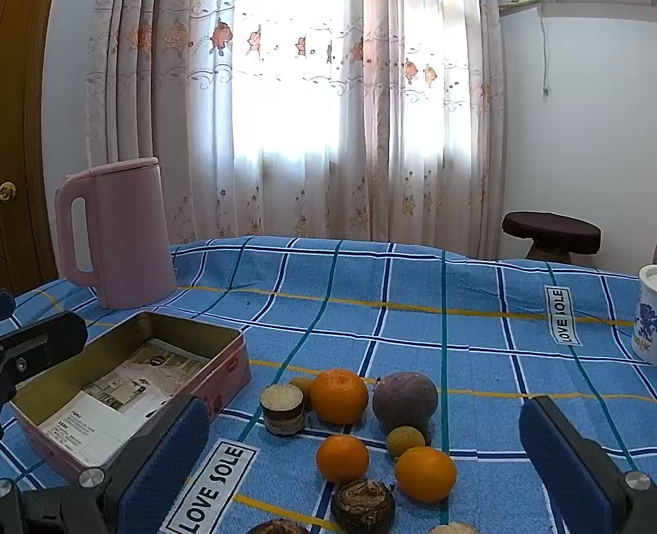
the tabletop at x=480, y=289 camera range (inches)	18.0
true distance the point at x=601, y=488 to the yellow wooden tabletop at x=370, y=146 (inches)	Not visible
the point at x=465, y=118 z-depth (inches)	79.2
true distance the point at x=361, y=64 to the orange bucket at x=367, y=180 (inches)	No orange bucket visible
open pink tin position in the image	x=229, y=364
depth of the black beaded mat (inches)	Not in this picture
